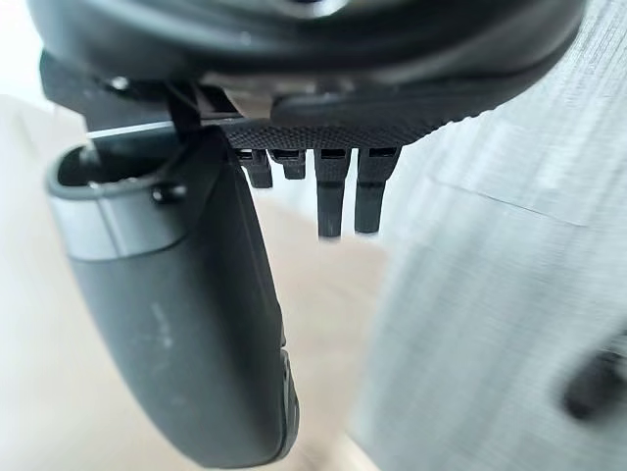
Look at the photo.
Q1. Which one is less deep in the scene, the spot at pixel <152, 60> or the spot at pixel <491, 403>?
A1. The spot at pixel <152, 60>.

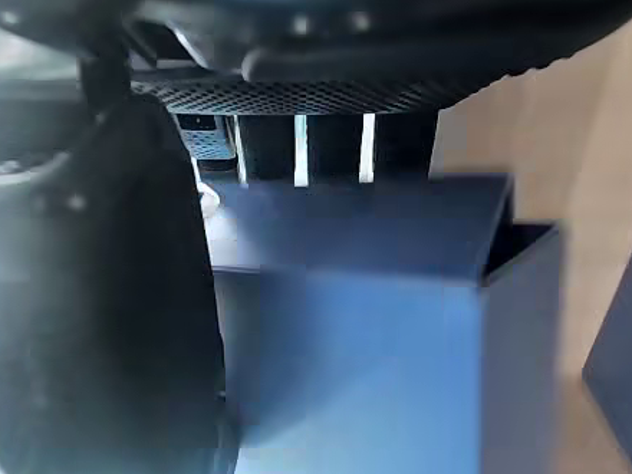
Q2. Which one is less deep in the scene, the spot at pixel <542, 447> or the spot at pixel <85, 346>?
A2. The spot at pixel <85, 346>.

